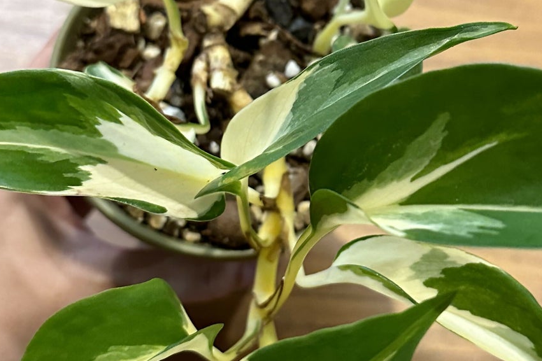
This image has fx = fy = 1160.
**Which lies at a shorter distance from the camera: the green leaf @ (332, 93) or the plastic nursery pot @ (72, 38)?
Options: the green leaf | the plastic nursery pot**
the green leaf

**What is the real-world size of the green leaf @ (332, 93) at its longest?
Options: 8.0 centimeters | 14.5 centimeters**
8.0 centimeters

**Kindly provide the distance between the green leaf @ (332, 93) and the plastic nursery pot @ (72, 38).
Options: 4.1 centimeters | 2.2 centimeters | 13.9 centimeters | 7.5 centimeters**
13.9 centimeters

